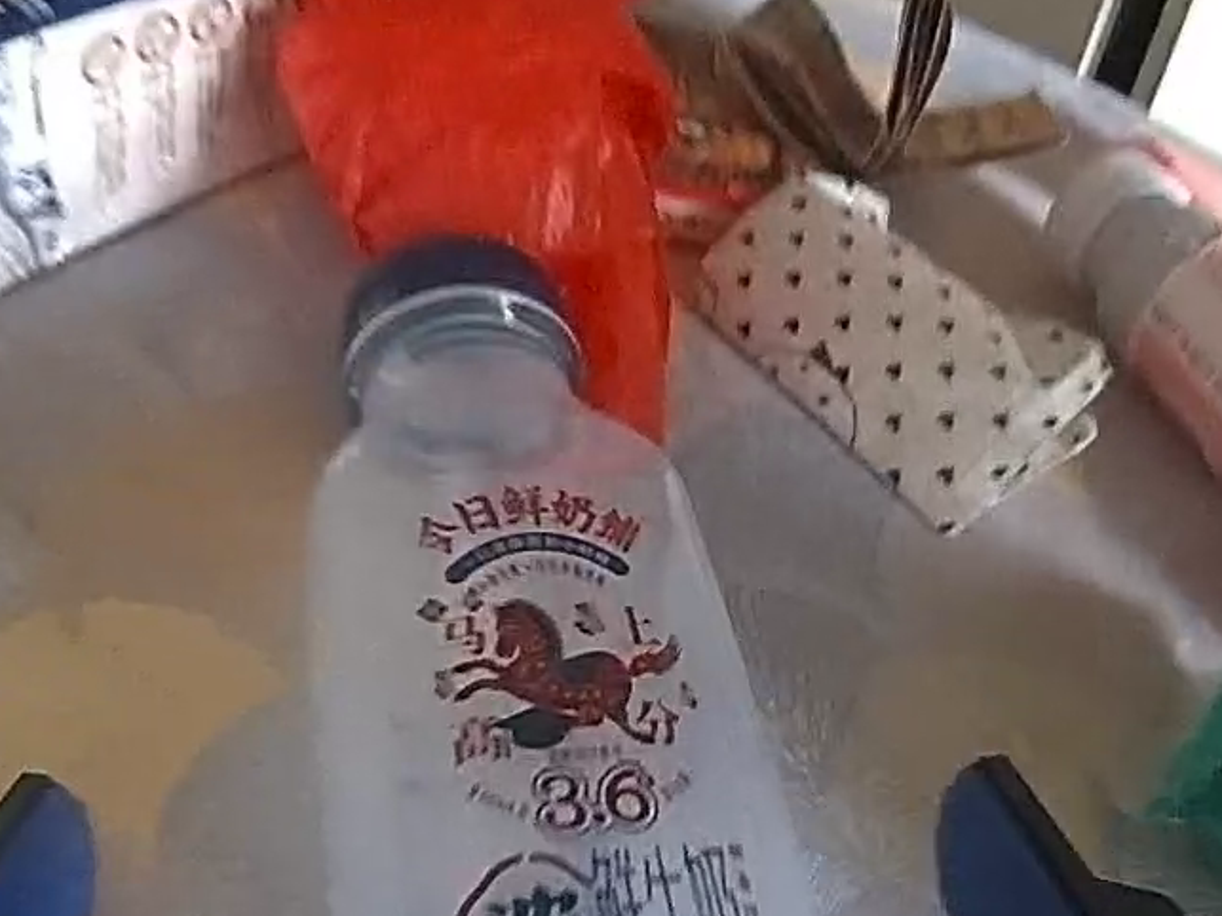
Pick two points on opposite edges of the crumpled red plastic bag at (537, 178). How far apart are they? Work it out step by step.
Actual span ≈ 6.8 cm
Endpoints: (310, 170), (662, 183)
Apparent span = √((662 - 310)² + (183 - 170)²) = 352 px
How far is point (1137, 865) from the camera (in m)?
0.166
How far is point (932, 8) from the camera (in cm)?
23.8
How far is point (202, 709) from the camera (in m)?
0.167
